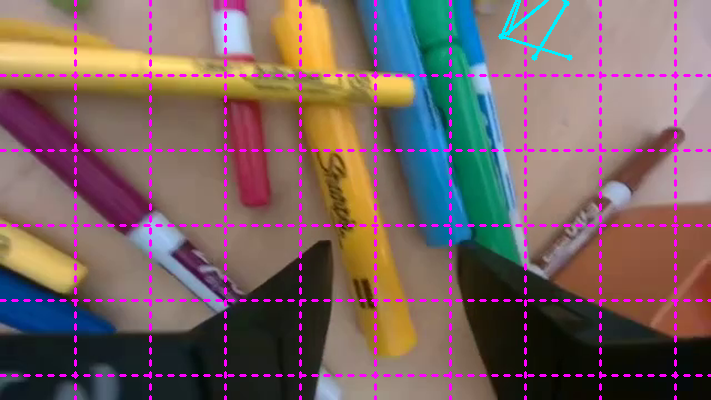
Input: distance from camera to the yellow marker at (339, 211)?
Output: 12.0 cm
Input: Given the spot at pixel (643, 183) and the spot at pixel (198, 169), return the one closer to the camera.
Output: The spot at pixel (198, 169)
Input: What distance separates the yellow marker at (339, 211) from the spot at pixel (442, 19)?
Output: 7.6 cm
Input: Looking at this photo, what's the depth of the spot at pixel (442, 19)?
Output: 12.6 cm
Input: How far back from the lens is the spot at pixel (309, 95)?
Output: 10.7 cm
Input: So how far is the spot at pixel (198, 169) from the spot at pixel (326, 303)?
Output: 5.9 cm
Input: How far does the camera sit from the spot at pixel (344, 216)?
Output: 12.0 cm
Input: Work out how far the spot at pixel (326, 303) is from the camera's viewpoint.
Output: 10.6 cm
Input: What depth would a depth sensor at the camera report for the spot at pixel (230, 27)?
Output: 10.7 cm
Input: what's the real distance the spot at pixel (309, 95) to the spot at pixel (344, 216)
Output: 4.0 cm
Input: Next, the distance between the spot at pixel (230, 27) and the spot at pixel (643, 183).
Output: 21.2 cm
